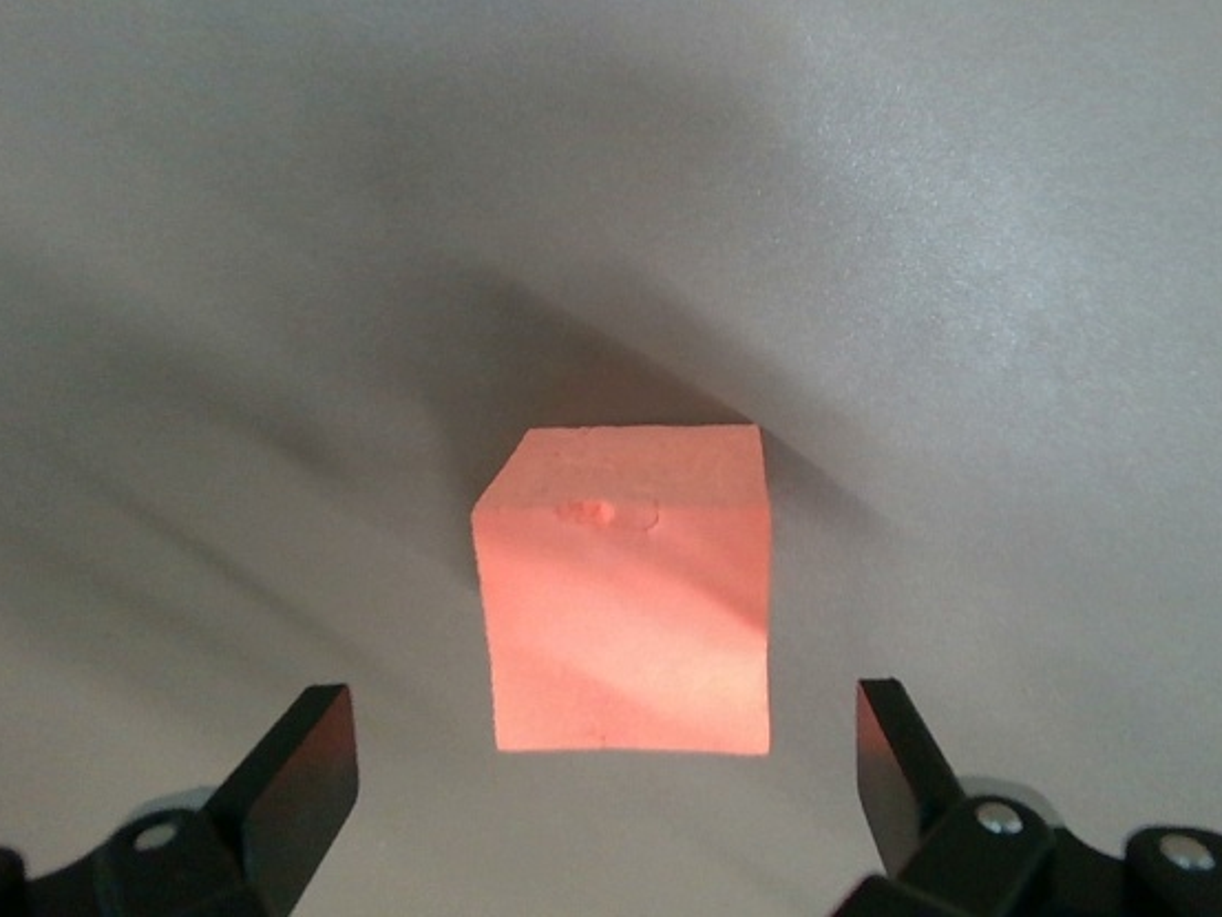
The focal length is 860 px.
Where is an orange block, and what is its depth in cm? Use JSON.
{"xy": [622, 540], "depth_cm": 17.6}
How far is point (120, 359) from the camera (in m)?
0.24
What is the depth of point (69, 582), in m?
0.26
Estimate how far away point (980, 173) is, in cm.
20.6
